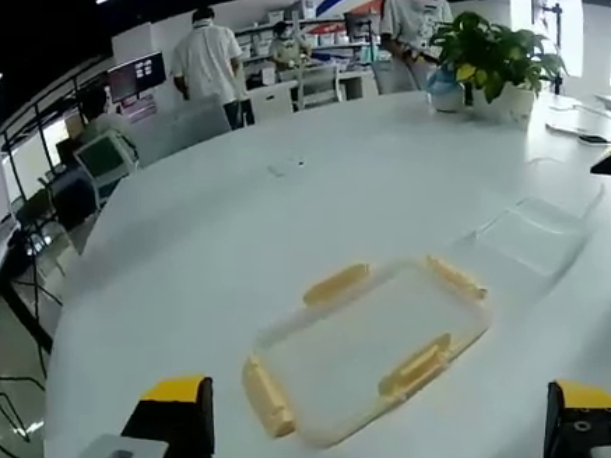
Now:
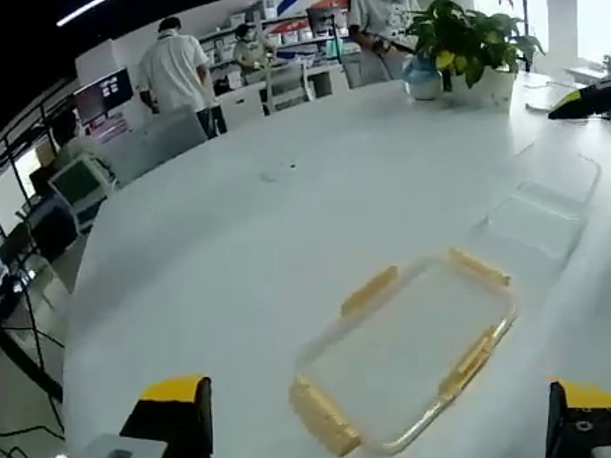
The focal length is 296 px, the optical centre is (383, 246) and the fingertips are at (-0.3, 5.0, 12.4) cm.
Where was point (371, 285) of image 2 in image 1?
[336, 279]
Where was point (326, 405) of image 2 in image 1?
[268, 386]
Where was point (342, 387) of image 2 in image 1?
[295, 374]
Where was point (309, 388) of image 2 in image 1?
[257, 368]
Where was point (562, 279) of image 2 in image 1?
[548, 298]
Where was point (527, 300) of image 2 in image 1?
[504, 315]
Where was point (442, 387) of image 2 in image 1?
[382, 387]
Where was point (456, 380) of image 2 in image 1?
[399, 382]
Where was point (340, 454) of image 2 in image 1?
[274, 436]
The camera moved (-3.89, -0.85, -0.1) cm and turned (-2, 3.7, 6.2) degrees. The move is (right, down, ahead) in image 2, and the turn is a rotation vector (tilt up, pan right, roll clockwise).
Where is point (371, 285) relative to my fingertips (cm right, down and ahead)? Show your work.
In image 1: (336, 279)
Lens distortion: small
Without the rotation = (336, 279) rotated by (2, -3.7, -6.2) degrees = (320, 275)
Shift in x = 320 - 371 = -51 px
Pixels from centre = 320 - 383 = -63 px
Depth = (focal length · move right - pixels from centre · move ahead) / shift = (296 · (-3.89) - (-63) · (-0.1)) / (-51) = (-1151.44 - 6.3) / (-51) = -1157.74 / (-51) = 22.7 cm
Right of the camera = (x - centre x) · depth / focal length = (371 - 383) · 22.7 / 296 = -0.9 cm
Down from the camera = (y - centre y) · depth / focal length = (285 - 246) · 22.7 / 296 = 3.0 cm
Offset = (right, down, depth) - fingertips = (-0.9, 3.0, 22.7) - (-0.3, 5.0, 12.4) = (-0.6, -2.0, 10.3) cm
Would closing now pinch that exact spot? no
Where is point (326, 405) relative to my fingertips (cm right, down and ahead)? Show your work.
In image 1: (268, 386)
Lens distortion: too large to triangulate
Estimated depth ≈ 17.3 cm
Right of the camera ≈ -3.8 cm
Down from the camera ≈ 10.6 cm
Offset = (right, down, depth) - fingertips = (-3.8, 10.6, 17.3) - (-0.3, 5.0, 12.4) = (-3.5, 5.6, 4.9) cm
Would closing now pinch that exact spot? no
